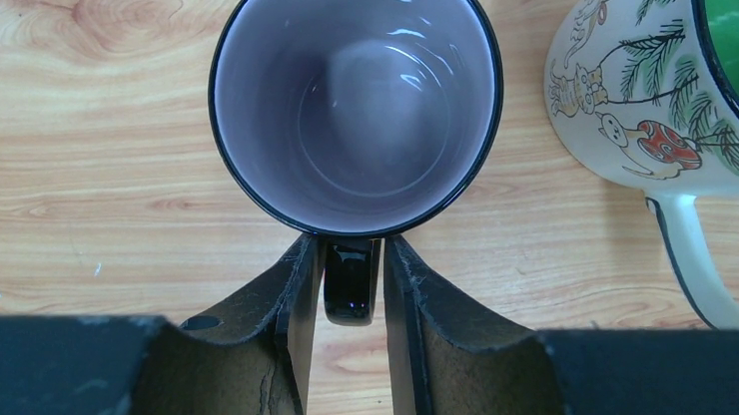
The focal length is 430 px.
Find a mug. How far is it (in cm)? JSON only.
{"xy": [358, 88], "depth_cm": 17.6}
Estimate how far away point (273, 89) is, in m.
0.156
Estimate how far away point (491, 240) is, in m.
0.209
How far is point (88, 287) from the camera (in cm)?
23.6
